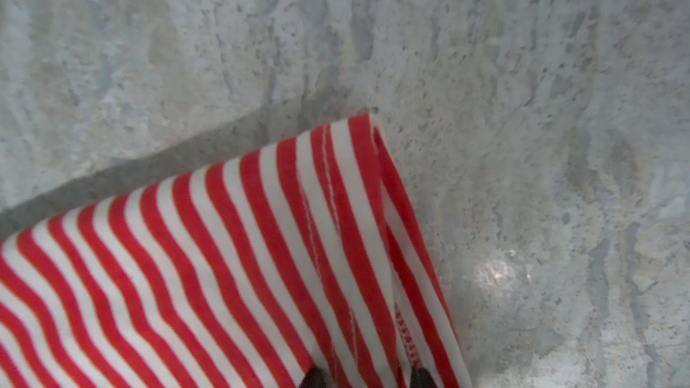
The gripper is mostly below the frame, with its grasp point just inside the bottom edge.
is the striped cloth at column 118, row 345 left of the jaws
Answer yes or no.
yes

